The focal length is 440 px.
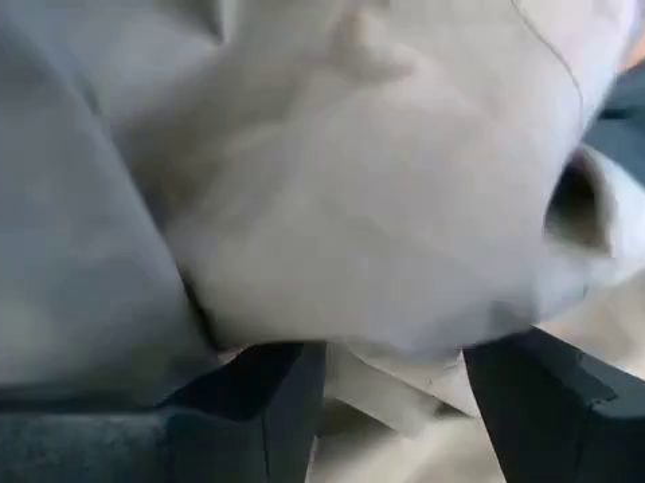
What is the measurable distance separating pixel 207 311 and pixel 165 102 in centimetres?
4.5

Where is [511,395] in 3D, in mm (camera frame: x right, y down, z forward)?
(35, 28, 77)

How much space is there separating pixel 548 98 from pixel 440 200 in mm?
32

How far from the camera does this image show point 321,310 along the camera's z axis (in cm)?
7.8

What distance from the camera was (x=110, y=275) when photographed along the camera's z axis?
0.259 feet

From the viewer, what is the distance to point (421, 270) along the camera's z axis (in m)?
0.078

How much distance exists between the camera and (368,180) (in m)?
0.079

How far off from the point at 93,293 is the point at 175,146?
34 mm

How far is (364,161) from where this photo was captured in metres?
0.079

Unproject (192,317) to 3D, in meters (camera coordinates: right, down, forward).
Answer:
(-0.025, 0.015, 0.085)

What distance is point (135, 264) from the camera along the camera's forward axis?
80 millimetres

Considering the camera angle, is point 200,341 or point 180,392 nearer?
point 180,392

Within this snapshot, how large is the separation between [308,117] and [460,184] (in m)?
0.031

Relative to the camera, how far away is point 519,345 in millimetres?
75

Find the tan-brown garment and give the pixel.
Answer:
(387, 383)

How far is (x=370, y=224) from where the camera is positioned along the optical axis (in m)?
0.078
